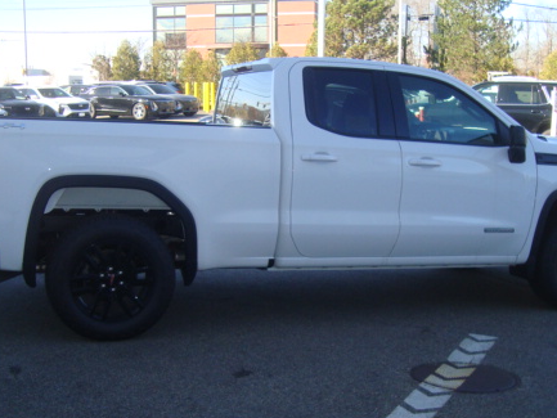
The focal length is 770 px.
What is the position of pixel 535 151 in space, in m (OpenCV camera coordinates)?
(2.07, -0.46, 6.25)

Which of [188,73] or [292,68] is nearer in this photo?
[292,68]

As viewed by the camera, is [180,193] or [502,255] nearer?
[180,193]

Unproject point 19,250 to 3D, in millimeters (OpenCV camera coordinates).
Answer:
(-1704, 271, 5086)

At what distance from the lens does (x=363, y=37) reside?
5108 cm

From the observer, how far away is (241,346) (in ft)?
17.9

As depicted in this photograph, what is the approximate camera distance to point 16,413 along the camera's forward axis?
13.8 feet

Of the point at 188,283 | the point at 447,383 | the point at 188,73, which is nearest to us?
the point at 447,383

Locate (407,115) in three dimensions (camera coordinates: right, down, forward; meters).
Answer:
(0.98, -0.72, 5.94)

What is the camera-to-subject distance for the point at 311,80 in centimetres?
577

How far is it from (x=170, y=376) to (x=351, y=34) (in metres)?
48.1

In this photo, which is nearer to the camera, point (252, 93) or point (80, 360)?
point (80, 360)

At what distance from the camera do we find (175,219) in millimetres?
5774

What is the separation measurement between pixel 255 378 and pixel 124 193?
1612mm

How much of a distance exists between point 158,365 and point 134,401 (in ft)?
2.02

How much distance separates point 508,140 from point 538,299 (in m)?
1.69

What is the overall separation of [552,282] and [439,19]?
4173 centimetres

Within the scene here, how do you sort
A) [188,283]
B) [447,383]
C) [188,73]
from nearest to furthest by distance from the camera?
1. [447,383]
2. [188,283]
3. [188,73]

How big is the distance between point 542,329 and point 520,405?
1679mm

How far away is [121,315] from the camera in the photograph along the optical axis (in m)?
5.40

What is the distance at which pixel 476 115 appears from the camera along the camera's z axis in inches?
242

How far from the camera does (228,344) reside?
5.49 metres

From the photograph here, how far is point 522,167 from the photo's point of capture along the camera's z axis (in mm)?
6168
